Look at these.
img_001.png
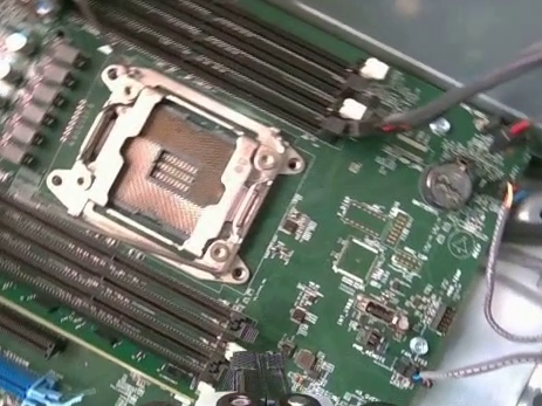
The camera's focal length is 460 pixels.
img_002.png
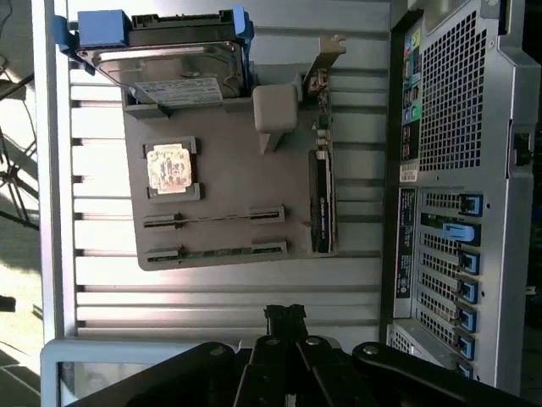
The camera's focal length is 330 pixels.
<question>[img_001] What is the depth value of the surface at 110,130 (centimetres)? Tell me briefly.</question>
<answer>Maybe 20.8 cm.</answer>
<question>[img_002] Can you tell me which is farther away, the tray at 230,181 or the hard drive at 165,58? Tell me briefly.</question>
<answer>Probably the tray.</answer>
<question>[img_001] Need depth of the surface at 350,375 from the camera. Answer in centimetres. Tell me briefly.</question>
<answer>20.9 cm from the camera.</answer>
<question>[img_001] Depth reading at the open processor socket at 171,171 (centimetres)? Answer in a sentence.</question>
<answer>The camera is 20.9 cm from the open processor socket at 171,171.</answer>
